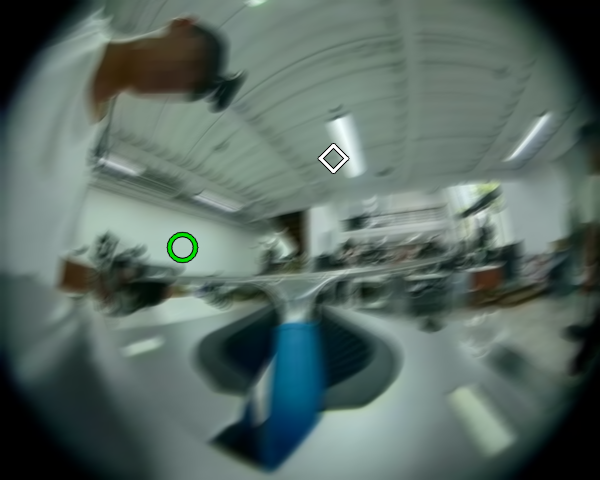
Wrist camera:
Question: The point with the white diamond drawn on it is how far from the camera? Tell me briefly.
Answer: 7.5 ft from the camera.

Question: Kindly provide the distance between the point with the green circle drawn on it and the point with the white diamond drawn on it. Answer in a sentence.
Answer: The distance is about 14.2 ft.

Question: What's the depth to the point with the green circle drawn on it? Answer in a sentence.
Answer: Its depth is about 10.8 ft.

